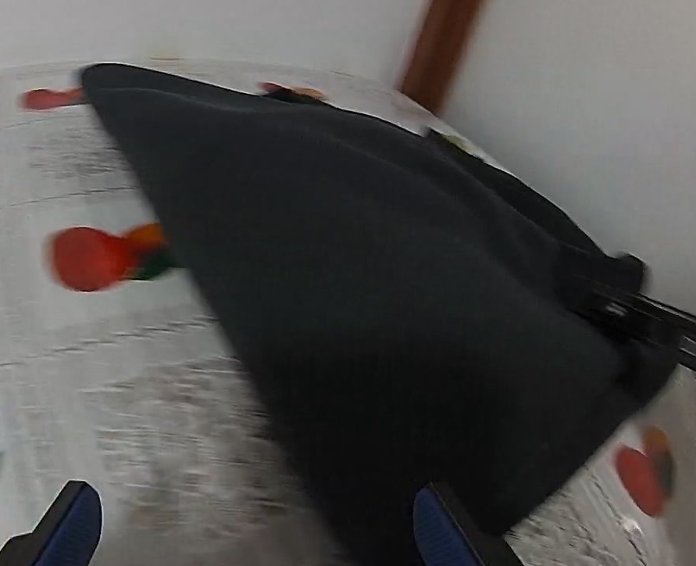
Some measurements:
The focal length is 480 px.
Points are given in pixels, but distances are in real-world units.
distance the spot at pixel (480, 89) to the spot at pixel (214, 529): 67.1 centimetres
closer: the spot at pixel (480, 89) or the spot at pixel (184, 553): the spot at pixel (184, 553)
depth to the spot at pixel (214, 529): 14.2 centimetres
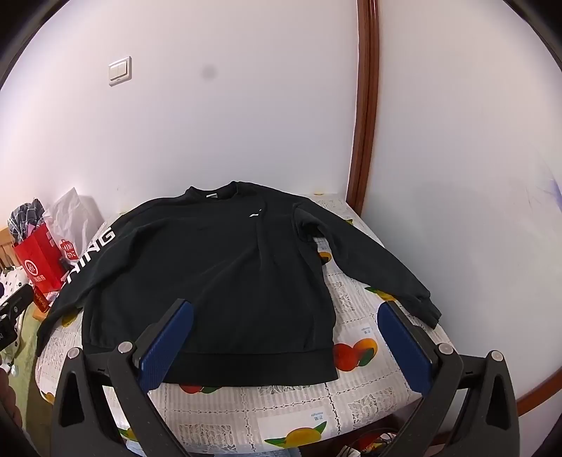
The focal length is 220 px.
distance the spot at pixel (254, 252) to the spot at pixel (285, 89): 51.2 centimetres
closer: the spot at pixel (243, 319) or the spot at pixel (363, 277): the spot at pixel (243, 319)
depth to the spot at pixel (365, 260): 47.1 centimetres
